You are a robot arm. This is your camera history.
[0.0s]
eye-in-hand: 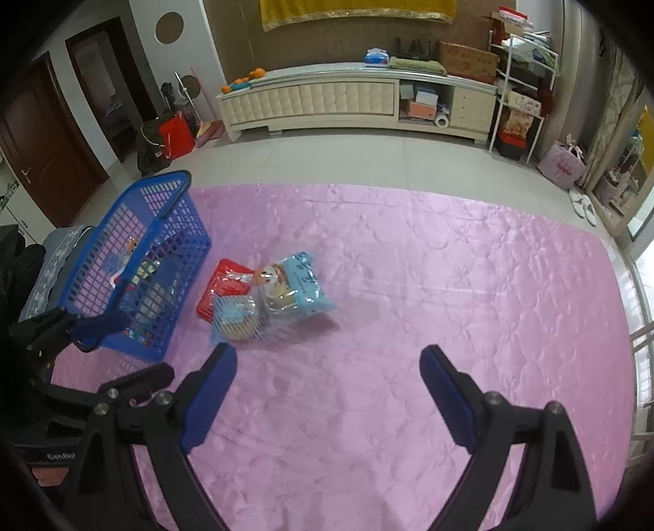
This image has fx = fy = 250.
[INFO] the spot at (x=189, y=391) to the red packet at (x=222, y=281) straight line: 0.27 metres.
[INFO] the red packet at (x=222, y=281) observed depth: 0.32 metres.
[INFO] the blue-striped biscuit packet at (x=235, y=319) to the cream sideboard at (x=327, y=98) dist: 1.39 metres.
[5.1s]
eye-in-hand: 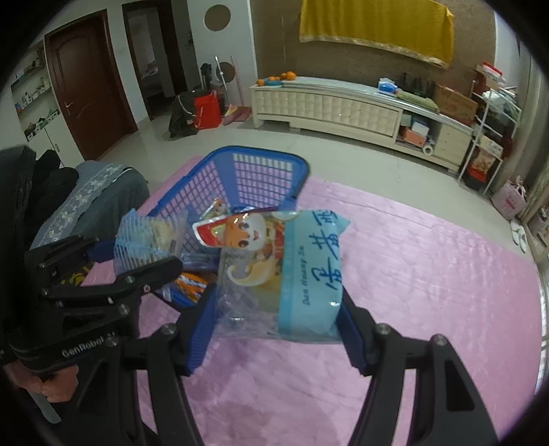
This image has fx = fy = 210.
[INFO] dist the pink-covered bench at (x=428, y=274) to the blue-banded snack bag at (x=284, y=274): 0.34 metres.
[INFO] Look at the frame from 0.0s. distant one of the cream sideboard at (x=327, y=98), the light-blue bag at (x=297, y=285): The cream sideboard.
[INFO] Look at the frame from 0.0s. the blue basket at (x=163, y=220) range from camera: 0.24 metres.
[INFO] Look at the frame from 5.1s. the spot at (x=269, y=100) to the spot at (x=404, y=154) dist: 1.10 metres.
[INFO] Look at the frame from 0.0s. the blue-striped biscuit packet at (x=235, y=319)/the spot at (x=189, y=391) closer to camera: The spot at (x=189, y=391).
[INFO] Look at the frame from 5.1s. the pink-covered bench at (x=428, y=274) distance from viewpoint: 0.30 metres.
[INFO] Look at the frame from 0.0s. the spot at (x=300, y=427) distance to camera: 0.23 metres.
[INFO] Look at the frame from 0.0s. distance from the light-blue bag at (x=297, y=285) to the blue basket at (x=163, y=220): 0.18 metres.
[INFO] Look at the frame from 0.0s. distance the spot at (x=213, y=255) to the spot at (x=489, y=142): 1.63 metres.
